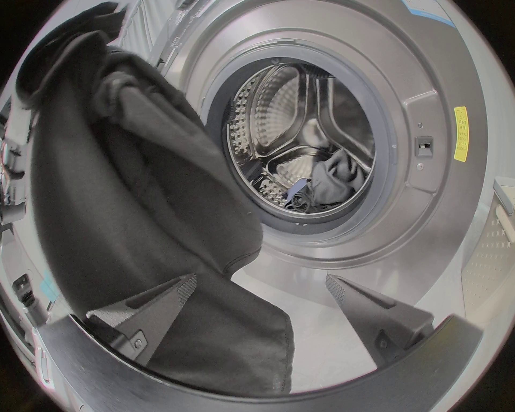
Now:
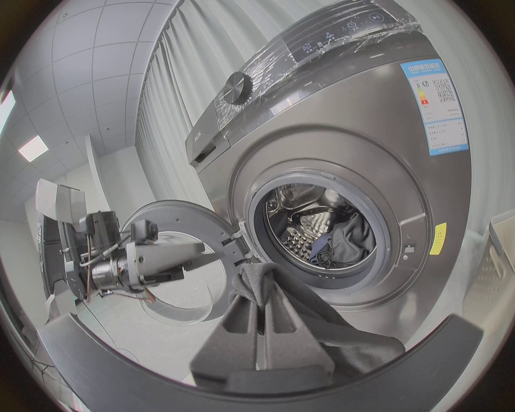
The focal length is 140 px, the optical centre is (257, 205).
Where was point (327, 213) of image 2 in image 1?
[307, 157]
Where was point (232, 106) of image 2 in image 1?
[184, 12]
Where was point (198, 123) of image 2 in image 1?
[154, 47]
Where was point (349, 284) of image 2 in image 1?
[336, 226]
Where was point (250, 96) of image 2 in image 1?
out of view
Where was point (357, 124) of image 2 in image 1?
out of view
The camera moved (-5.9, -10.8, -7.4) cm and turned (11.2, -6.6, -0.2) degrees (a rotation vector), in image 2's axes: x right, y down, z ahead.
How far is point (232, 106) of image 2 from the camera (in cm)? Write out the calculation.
Same point in image 1: (184, 12)
Lens distortion: too large to triangulate
Depth by eye ~ 22.5 cm
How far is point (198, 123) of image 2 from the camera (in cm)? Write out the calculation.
Same point in image 1: (154, 47)
Lens distortion: too large to triangulate
Depth by eye ~ 32.1 cm
